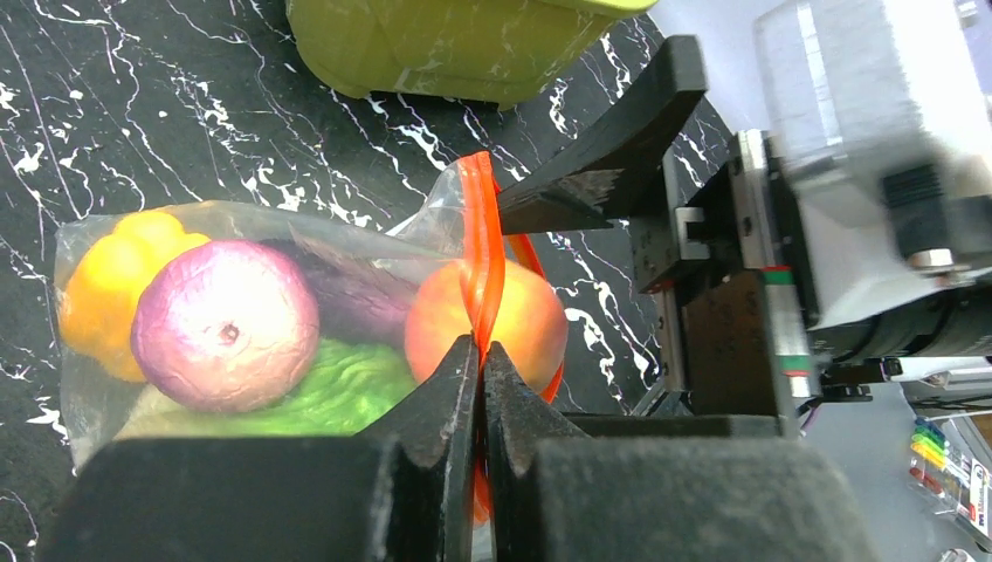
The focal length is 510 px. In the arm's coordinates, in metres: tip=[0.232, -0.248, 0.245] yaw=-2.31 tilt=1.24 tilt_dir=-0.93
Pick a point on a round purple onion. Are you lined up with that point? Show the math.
Round purple onion: at (225, 328)
Spot straight below the gripper: (324, 406)
Gap right in the picture ≈ -0.068 m
Gap up in the picture ≈ 0.022 m
Picture right, in the arm's axes = (cos(yaw), sin(yaw)) = (cos(-2.31), sin(-2.31)) = (-0.674, -0.739)
Picture up, in the arm's axes = (-sin(yaw), cos(yaw)) = (0.739, -0.674)
Move = gap right · picture right + gap up · picture up = -0.068 · (-0.674, -0.739) + 0.022 · (0.739, -0.674) = (0.062, 0.035) m
New position = tip + move = (0.232, -0.248) + (0.062, 0.035) = (0.294, -0.213) m
Length of the move = √(0.062² + 0.035²) = 0.071 m
Lined up (within 0.02 m)? 0.071 ≥ 0.02, so no
